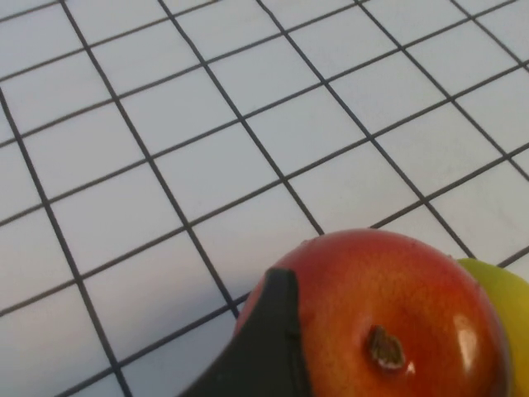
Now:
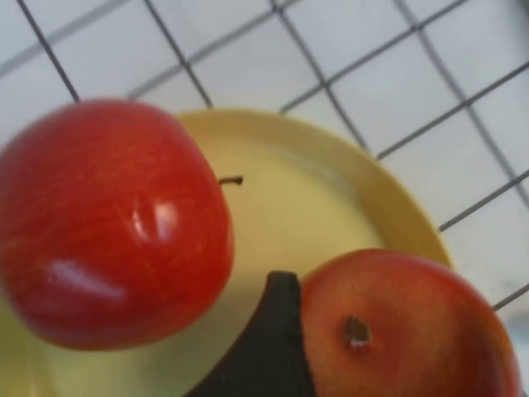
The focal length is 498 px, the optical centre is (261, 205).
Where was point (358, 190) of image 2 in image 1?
out of view
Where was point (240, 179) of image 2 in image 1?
out of view
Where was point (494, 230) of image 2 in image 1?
out of view
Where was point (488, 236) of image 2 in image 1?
out of view
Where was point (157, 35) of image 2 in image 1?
out of view
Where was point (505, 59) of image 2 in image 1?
out of view
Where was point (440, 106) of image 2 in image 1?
out of view
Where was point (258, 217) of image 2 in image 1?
out of view
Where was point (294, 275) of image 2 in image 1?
on the gripper
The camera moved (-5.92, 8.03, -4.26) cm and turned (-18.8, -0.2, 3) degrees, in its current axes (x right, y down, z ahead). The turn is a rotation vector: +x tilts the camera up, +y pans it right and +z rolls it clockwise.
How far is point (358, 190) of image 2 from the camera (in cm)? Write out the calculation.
Match in image 1: out of view, so can't triangulate
Estimated depth ≈ 21.7 cm
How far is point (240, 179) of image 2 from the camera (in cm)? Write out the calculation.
Match in image 1: out of view, so can't triangulate
Estimated depth ≈ 22.5 cm
